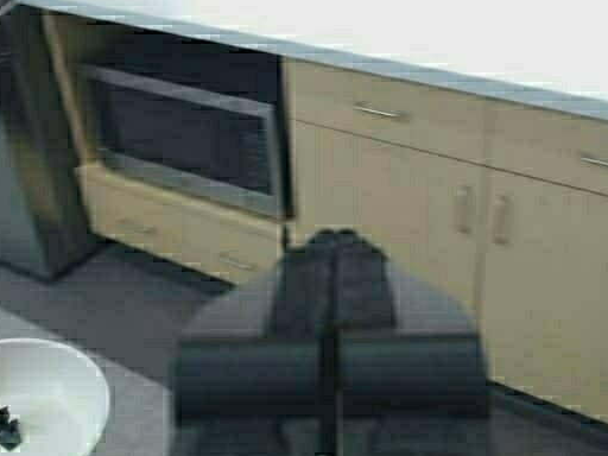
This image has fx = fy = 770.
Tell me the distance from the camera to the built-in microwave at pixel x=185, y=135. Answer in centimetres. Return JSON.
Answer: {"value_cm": 188}
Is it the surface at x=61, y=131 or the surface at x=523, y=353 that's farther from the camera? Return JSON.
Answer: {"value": "surface at x=61, y=131"}
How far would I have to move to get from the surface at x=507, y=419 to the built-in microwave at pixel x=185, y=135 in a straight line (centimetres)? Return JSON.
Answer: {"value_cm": 100}
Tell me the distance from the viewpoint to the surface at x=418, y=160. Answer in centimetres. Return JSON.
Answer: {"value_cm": 149}
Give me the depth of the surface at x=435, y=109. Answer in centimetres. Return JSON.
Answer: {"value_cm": 141}
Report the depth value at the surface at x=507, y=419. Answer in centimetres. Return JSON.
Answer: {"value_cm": 165}
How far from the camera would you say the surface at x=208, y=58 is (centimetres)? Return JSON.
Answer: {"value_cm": 186}
